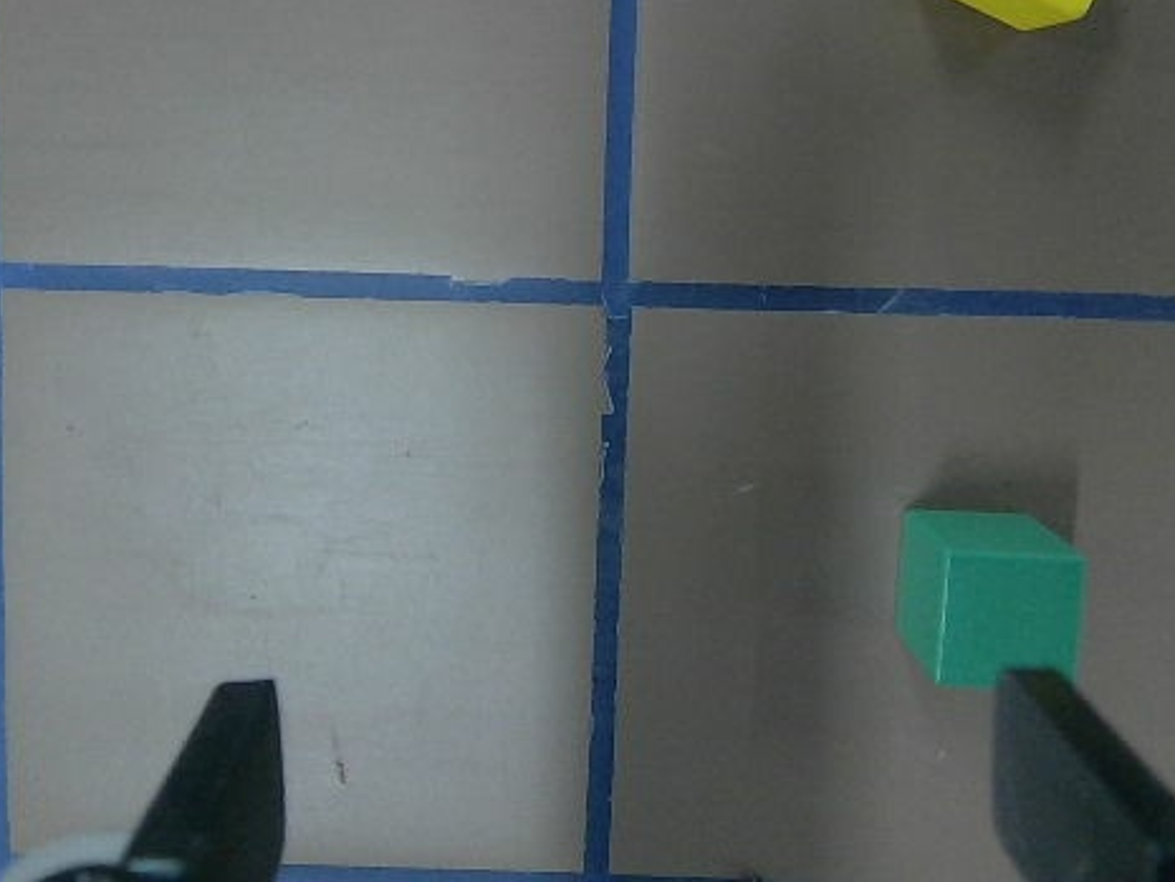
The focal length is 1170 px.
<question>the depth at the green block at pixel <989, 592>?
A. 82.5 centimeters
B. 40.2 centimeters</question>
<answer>B</answer>
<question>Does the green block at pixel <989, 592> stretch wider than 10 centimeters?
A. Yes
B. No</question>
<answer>B</answer>
